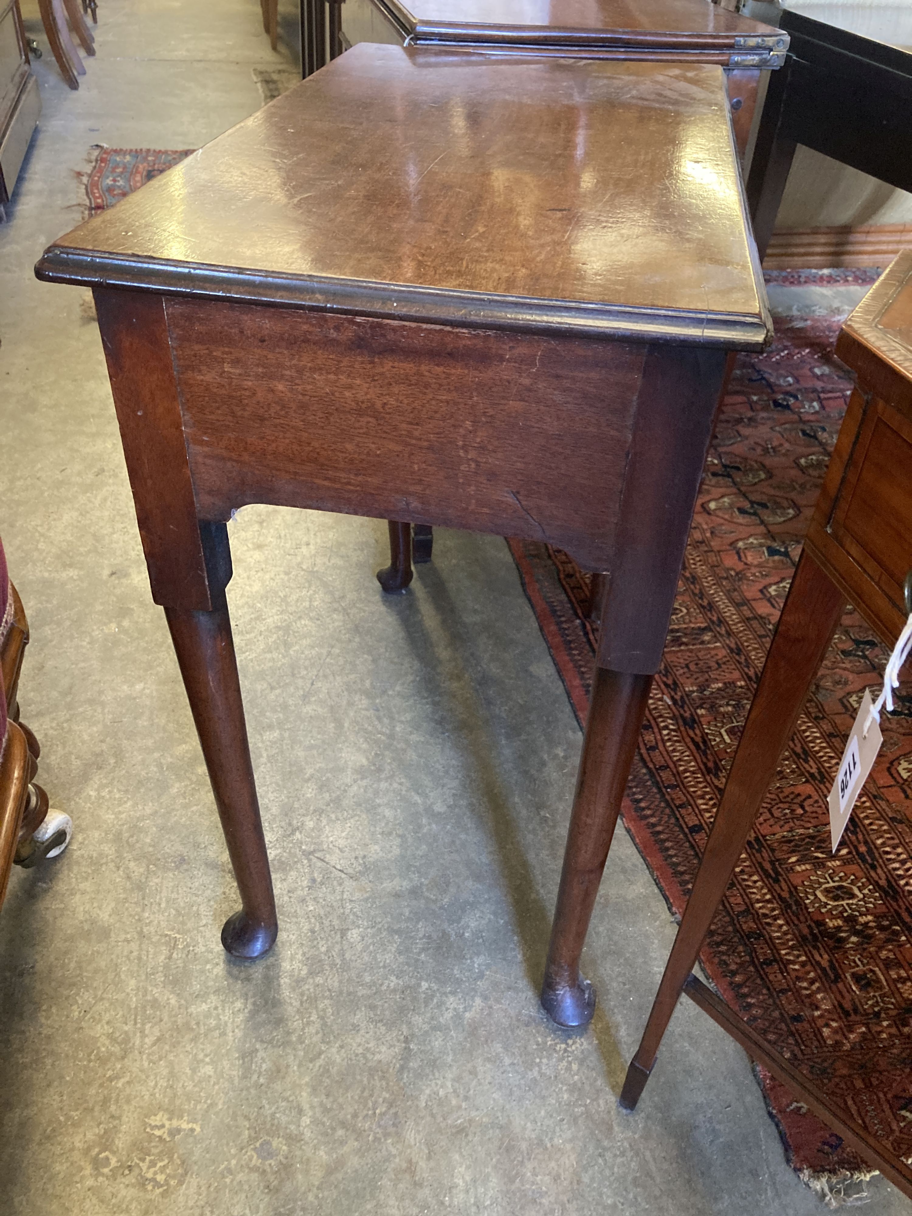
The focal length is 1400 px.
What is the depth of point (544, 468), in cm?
113.9
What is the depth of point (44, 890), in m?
1.693
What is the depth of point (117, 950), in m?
1.621
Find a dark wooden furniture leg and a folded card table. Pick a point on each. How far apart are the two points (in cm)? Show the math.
Dark wooden furniture leg: at (629, 640), depth ≈ 121.5 cm
Folded card table: at (432, 358), depth ≈ 110.4 cm
Gap in the image plane ≈ 28.1 cm
Depth gap = 121.5 - 110.4 = 11.1 cm
Distance = sqrt(gap in the image plane^2 + depth gap^2) = sqrt(28.1^2 + 11.1^2) = 30.2 cm
